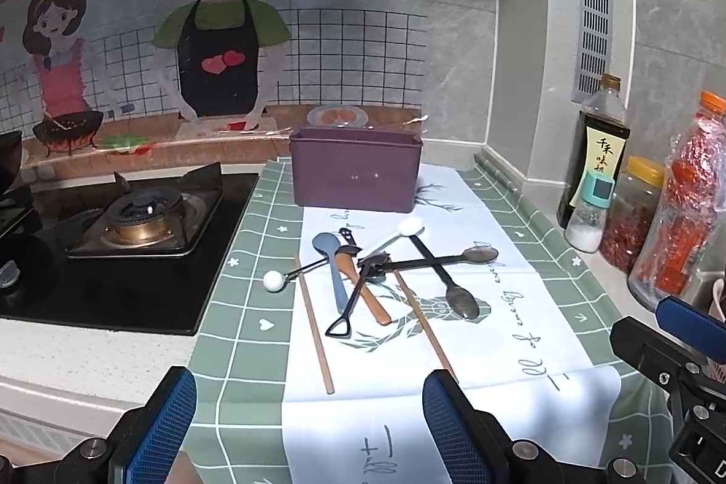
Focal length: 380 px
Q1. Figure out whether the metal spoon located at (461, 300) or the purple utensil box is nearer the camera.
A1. the metal spoon

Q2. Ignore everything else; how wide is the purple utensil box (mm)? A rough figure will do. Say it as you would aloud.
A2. one hundred eighty-one millimetres

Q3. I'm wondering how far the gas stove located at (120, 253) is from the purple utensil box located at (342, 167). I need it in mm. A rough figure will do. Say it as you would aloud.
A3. three hundred twenty-seven millimetres

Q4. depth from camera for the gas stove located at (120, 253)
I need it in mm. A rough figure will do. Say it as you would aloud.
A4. four hundred fifty-three millimetres

